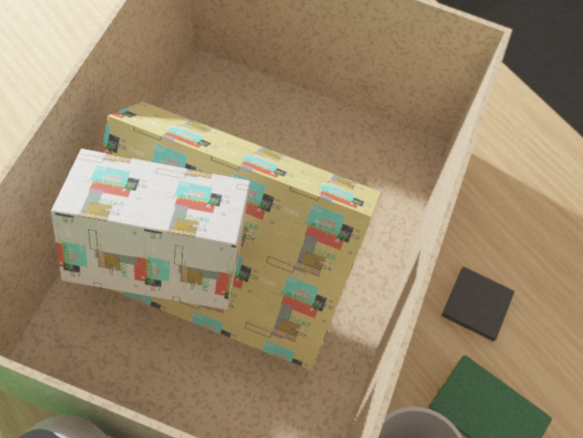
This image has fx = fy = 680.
The estimated depth of the spot at (351, 335) from the camera is 0.61m.
A straight line from the tile seen at (478, 304) to the box seen at (150, 228) would be 0.33m long.
In this photo, of the tile seen at (478, 304) and the box seen at (150, 228), the one closer to the camera is the box.
The distance from the camera to the spot at (233, 169) is 0.51m.
